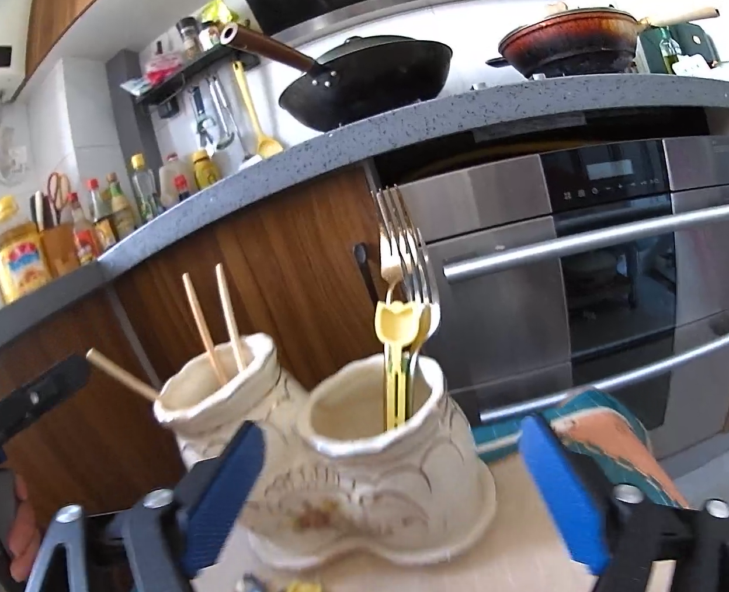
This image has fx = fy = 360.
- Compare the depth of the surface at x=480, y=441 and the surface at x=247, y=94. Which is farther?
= surface at x=247, y=94
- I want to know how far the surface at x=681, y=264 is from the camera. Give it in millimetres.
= 361
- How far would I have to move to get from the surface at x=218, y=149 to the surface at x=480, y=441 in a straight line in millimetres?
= 1003
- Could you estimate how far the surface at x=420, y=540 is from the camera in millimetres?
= 165
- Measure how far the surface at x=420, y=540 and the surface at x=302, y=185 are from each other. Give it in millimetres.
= 385
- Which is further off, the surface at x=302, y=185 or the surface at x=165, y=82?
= surface at x=165, y=82
